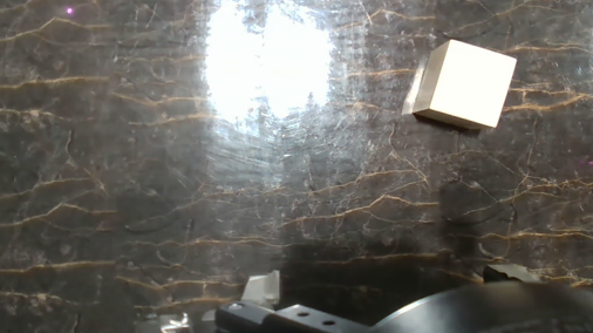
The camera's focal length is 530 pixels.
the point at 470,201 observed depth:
42.7 cm.
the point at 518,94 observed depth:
42.4 cm.
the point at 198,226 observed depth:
42.3 cm.
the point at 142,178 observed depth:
42.2 cm.
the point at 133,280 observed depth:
42.5 cm.
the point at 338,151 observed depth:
42.4 cm.
